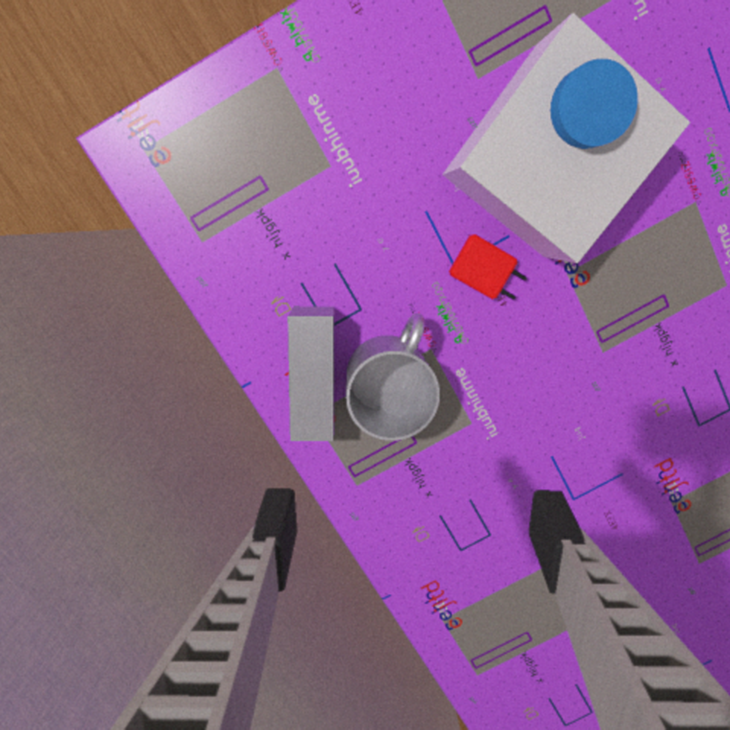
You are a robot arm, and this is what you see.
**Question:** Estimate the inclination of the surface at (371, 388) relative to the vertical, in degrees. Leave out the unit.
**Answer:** 90

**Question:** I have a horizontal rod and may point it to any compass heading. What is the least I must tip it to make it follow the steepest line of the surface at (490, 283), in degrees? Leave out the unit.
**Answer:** 1

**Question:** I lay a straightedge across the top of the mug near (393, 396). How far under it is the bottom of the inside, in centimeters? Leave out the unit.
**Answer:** 6.4

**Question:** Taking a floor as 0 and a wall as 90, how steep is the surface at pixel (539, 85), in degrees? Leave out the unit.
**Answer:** 0

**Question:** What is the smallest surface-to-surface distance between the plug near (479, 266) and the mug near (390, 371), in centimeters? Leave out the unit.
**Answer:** 4.5

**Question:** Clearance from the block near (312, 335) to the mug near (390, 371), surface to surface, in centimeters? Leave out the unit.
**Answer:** 1.1

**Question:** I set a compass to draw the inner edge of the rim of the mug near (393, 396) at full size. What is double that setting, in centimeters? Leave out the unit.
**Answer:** 7.1

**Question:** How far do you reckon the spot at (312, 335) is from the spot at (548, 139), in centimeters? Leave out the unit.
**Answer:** 22.6

